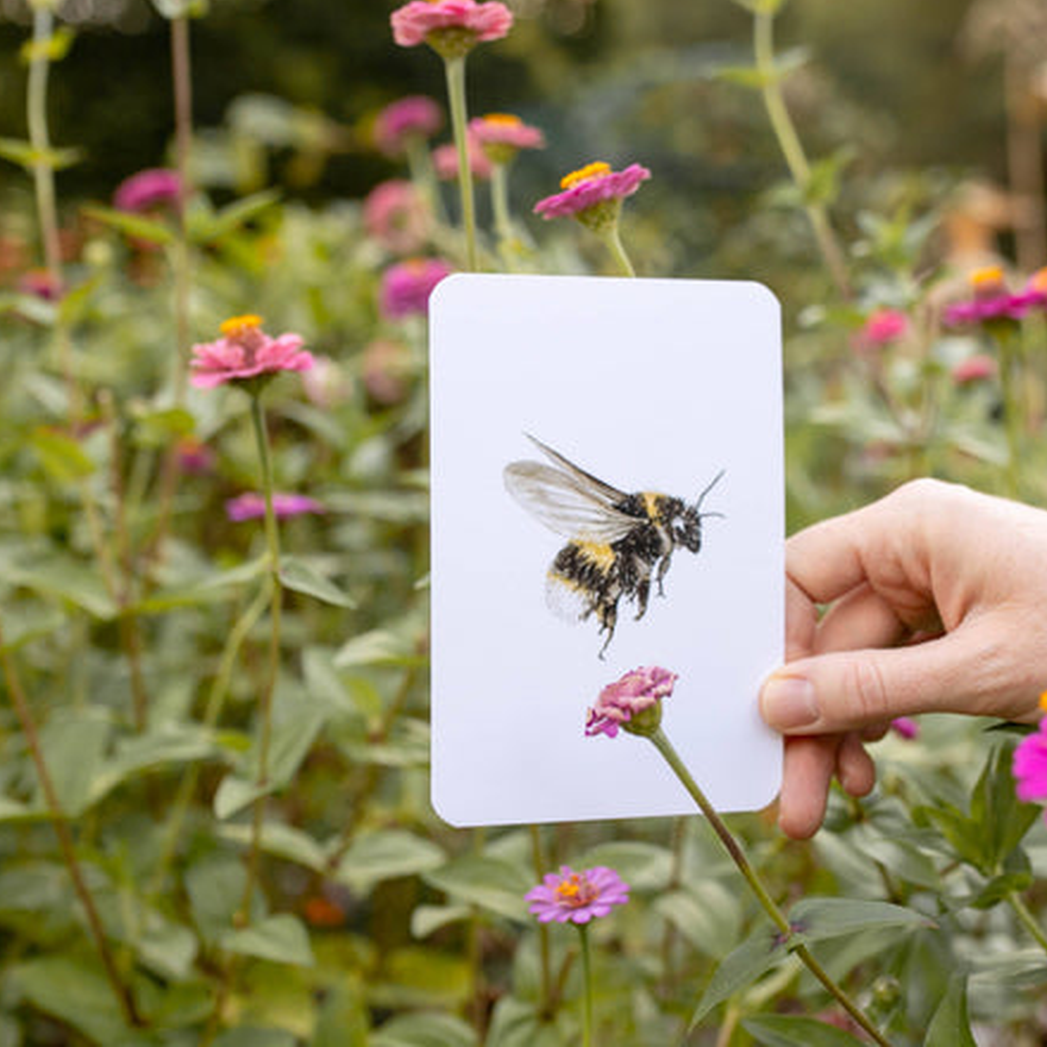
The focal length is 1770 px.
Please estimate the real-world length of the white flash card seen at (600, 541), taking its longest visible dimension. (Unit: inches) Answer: 6.4 in
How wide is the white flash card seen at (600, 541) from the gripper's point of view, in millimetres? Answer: 105 mm
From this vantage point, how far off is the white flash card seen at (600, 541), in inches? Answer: 21.0 in
